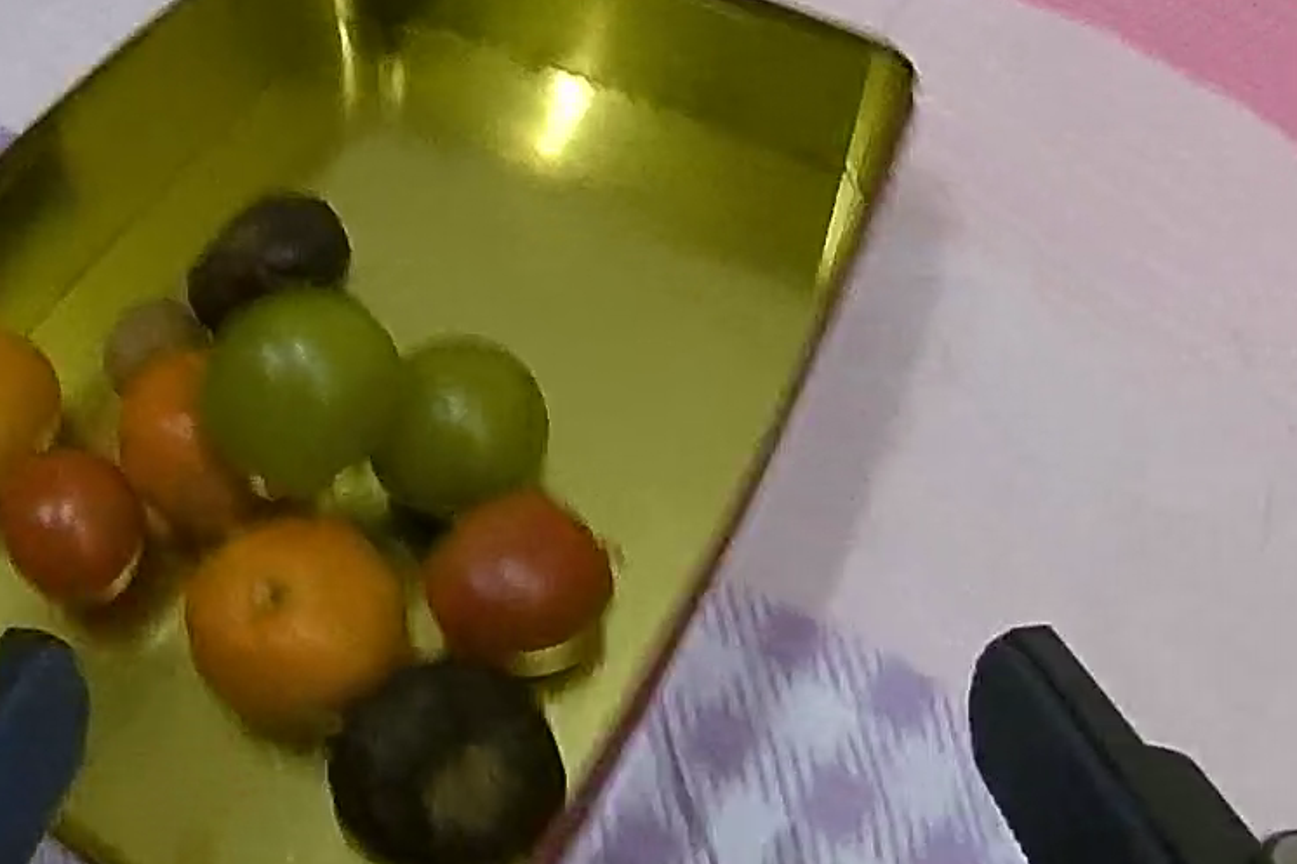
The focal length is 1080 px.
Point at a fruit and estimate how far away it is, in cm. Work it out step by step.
Location: (301, 388)
Edge pixels: (222, 465), (370, 316)
Apparent size = √((370 − 222)² + (465 − 316)²) = 210 px
Real size ≈ 3.8 cm
Depth = focal length × real size ÷ apparent size = 1080 × 3.8 ÷ 210 = 19.5 cm
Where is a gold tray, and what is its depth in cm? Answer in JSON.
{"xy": [626, 51], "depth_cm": 28.4}
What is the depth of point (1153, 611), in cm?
20.3
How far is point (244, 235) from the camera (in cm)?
23.6
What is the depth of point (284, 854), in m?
0.177
